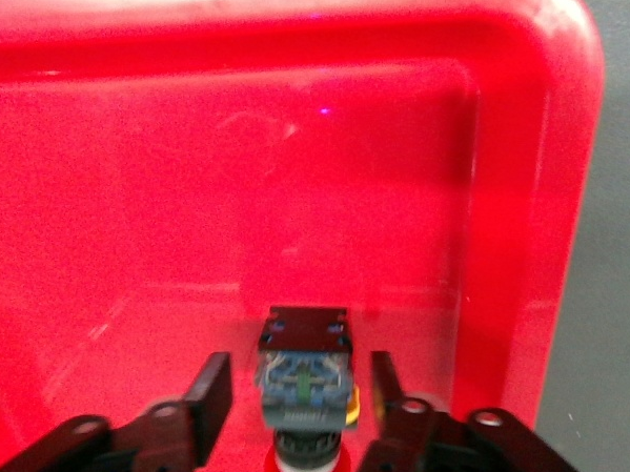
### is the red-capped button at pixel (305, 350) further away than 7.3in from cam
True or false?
false

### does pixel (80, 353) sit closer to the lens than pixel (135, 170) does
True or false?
false

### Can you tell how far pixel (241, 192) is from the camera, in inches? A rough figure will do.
6in from the camera.

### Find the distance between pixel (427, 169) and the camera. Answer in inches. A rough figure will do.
Roughly 6in.

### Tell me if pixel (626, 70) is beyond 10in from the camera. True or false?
false

